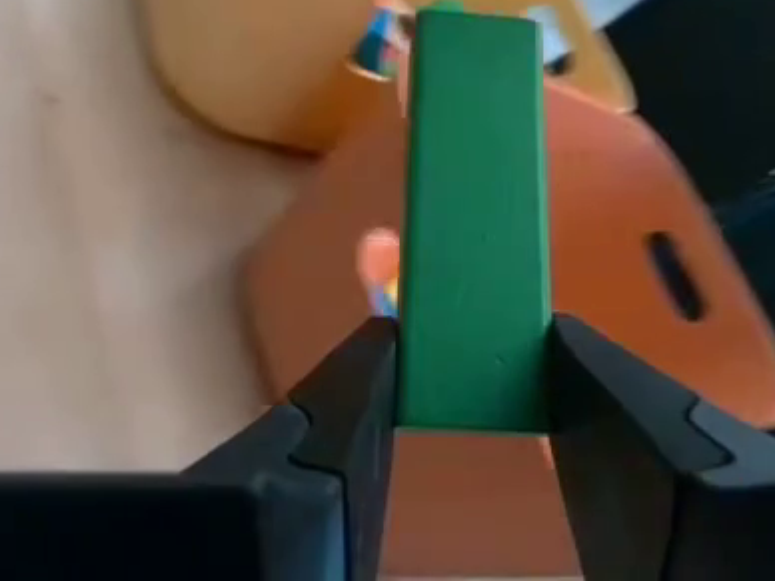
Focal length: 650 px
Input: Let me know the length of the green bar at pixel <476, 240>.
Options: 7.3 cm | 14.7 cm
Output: 7.3 cm
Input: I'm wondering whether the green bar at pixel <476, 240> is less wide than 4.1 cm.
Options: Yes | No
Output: Yes
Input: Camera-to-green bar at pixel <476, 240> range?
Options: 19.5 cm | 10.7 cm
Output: 10.7 cm
